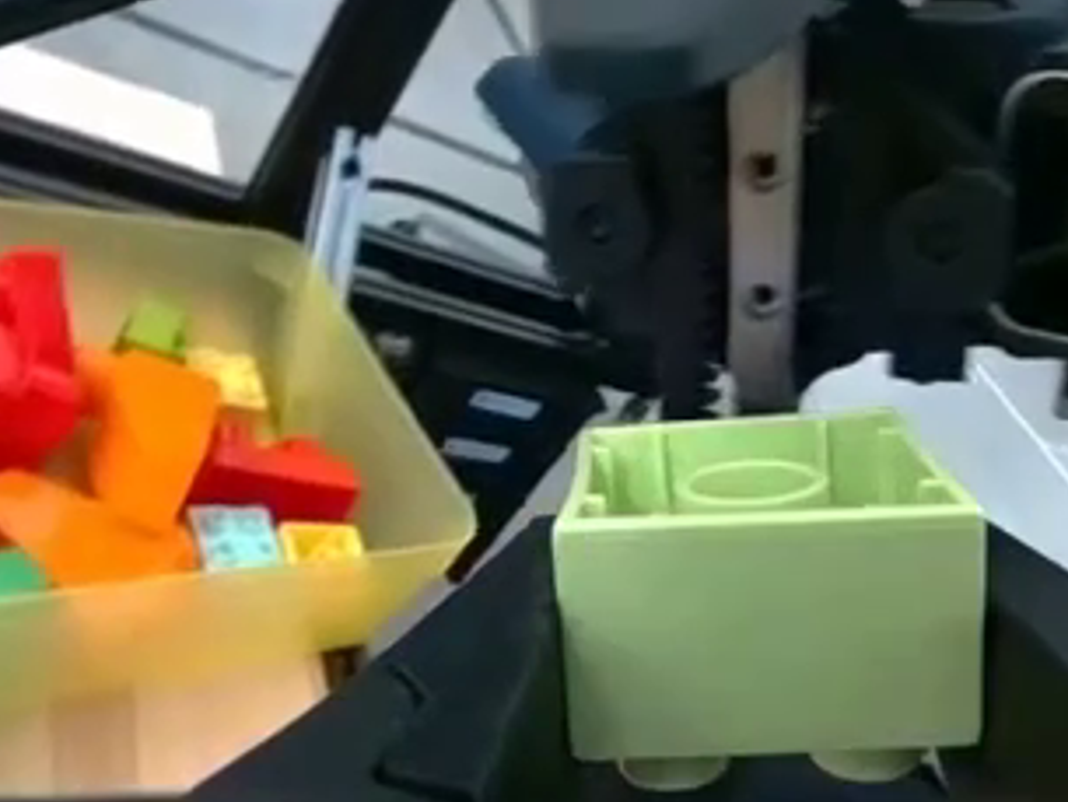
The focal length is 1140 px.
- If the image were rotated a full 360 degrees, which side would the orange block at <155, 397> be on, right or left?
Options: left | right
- left
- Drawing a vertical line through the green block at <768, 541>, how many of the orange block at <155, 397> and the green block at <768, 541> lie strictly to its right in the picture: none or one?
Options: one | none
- none
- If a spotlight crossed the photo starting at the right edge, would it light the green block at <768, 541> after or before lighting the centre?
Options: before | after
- before
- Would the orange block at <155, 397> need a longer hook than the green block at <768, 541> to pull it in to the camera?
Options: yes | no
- yes
